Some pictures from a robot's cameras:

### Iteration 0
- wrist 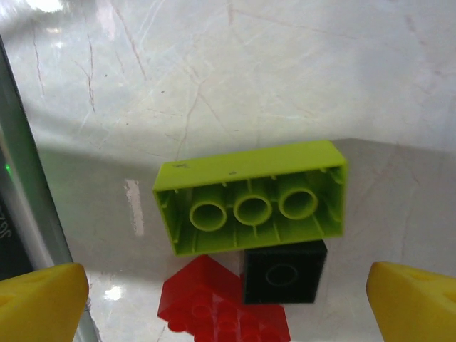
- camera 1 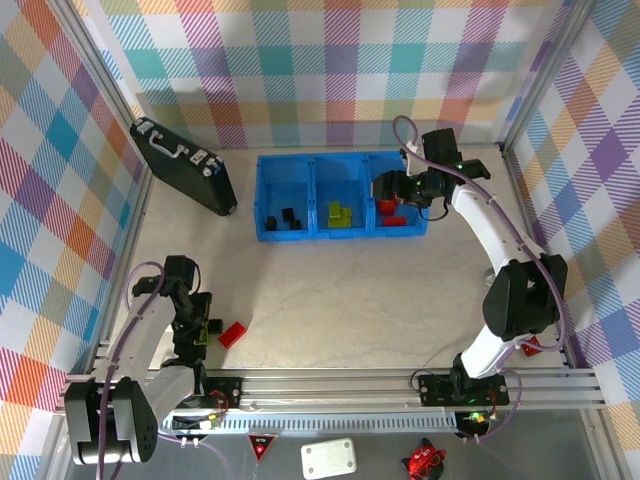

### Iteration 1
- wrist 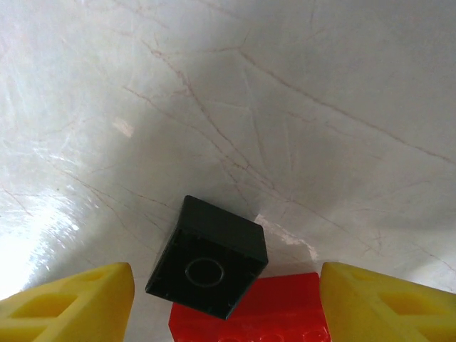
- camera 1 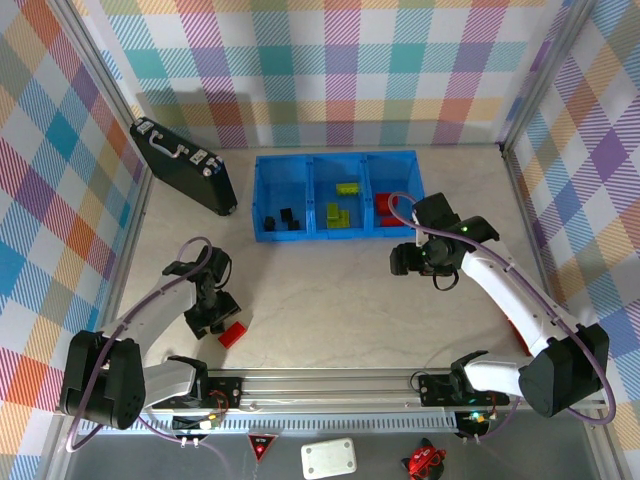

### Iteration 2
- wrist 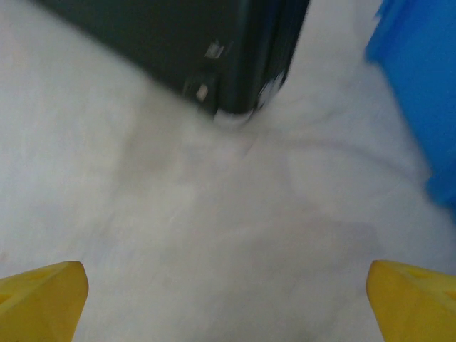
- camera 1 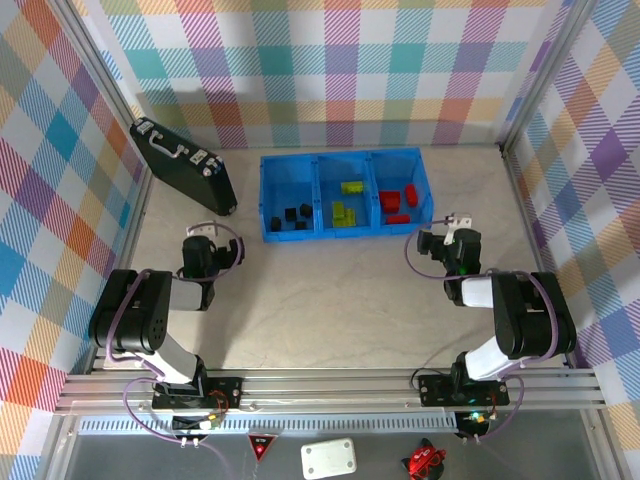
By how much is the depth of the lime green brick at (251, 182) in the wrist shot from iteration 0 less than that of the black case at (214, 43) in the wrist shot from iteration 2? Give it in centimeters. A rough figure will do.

3 cm

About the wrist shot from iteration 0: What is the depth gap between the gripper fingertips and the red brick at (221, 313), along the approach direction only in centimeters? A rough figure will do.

2 cm

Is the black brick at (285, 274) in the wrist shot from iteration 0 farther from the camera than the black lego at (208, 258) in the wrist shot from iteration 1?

yes

